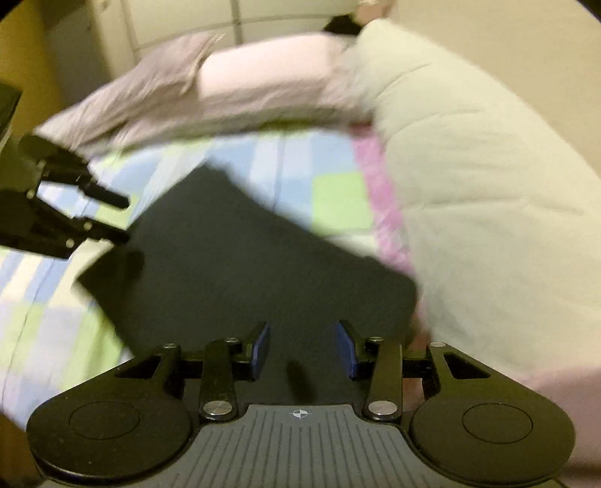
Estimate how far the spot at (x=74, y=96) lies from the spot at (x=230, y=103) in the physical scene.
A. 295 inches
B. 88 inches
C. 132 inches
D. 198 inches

B

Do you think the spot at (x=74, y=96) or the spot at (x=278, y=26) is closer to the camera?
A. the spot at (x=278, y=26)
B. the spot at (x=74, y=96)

A

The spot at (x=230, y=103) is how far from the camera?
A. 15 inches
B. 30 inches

B

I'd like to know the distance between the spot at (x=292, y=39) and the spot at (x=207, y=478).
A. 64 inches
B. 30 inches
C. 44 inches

C

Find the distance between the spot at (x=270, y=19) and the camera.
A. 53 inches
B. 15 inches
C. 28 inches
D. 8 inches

A

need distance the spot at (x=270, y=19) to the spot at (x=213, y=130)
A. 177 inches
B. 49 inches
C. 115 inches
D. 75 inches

B

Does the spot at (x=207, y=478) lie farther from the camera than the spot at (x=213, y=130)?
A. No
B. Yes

A

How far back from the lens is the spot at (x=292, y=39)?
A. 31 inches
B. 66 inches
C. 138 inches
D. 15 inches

A

